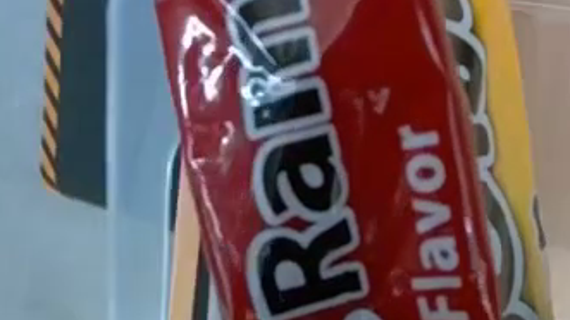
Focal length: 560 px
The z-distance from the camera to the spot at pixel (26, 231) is 122.0 centimetres.
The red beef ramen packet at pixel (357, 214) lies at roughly 5.6 centimetres from the camera.
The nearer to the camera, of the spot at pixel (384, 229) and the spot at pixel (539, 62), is the spot at pixel (384, 229).
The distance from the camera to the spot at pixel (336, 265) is 5.5 centimetres.
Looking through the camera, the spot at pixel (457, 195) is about 5.5 centimetres away.
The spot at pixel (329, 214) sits 5.6 centimetres from the camera.
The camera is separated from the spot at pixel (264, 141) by 5.7 centimetres.
